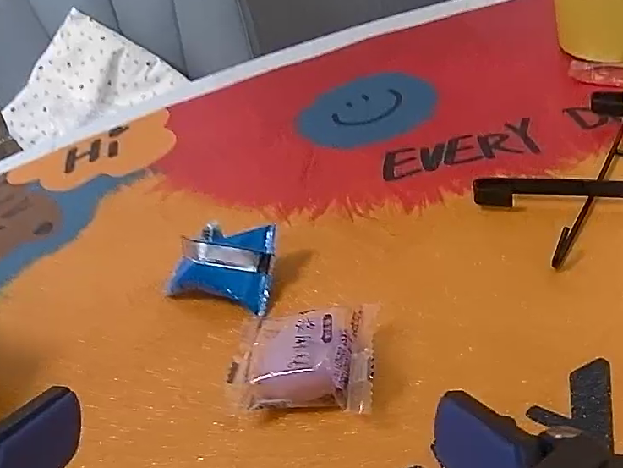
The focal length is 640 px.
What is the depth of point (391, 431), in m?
0.237
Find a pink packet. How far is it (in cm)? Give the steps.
Position in the image: (316, 357)
Opposite edges: (300, 407), (304, 311)
Size in pixels = sqrt((304 - 300)^2 + (407 - 311)^2) = 96 px
Real size: about 4.0 cm
Distance from the camera = focal length * real size / size in pixels = 640 * 4.0 / 96 = 26.7 cm
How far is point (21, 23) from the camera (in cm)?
99.7
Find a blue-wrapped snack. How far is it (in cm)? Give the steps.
Position in the image: (217, 265)
Opposite edges: (183, 251), (272, 272)
Size in pixels = sqrt((272 - 183)^2 + (272 - 251)^2) = 91 px
Real size: about 4.7 cm
Distance from the camera = focal length * real size / size in pixels = 640 * 4.7 / 91 = 33.1 cm
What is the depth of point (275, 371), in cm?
24.7
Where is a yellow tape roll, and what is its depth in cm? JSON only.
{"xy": [607, 5], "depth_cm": 34.2}
